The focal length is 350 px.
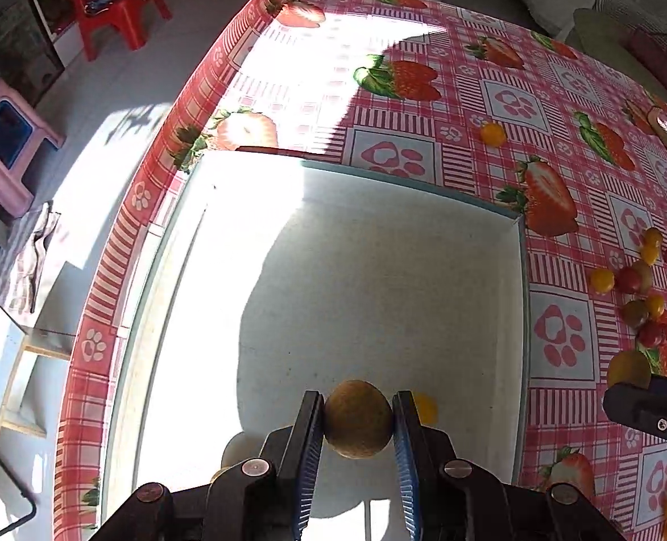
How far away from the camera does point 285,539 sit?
5.8 cm

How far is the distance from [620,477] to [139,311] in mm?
335

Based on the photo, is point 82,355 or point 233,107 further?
point 233,107

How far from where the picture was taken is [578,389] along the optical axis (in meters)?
0.187

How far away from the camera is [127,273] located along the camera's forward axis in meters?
0.186

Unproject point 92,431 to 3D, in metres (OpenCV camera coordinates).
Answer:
(-0.138, 0.084, 0.147)

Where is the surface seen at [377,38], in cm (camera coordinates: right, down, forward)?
(4.4, -27.1, 34.0)

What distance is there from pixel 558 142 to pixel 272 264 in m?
0.301

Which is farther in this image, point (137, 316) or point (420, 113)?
point (420, 113)

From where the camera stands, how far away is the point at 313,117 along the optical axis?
0.274 meters

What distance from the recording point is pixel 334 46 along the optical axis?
0.327m

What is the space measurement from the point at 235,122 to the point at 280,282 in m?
0.147

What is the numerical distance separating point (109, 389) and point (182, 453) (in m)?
0.056

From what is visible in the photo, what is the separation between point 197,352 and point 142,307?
4.2cm

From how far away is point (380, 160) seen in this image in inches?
10.07

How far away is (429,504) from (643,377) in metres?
0.141

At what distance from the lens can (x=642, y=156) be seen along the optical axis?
0.302 metres

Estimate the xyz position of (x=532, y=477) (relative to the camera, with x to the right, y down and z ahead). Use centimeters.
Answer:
(12.3, 12.6, 16.4)

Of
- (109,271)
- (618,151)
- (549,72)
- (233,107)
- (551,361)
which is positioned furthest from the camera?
(549,72)

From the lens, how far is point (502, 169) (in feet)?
0.859

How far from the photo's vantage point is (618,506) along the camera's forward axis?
0.485ft

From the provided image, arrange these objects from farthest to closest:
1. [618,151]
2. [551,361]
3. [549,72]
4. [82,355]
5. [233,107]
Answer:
[549,72], [618,151], [233,107], [551,361], [82,355]

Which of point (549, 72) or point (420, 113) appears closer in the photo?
point (420, 113)
